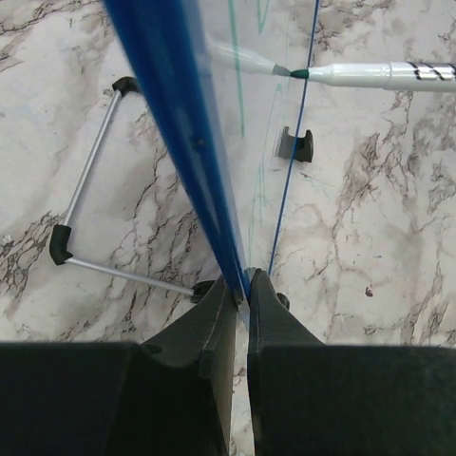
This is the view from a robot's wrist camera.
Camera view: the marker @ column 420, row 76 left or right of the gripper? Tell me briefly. With the gripper as reference, the marker @ column 420, row 76 sits to the right.
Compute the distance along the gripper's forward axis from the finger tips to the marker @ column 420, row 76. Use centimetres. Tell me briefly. The axial distance from the jaws to the marker @ column 420, row 76 is 4.7 centimetres.
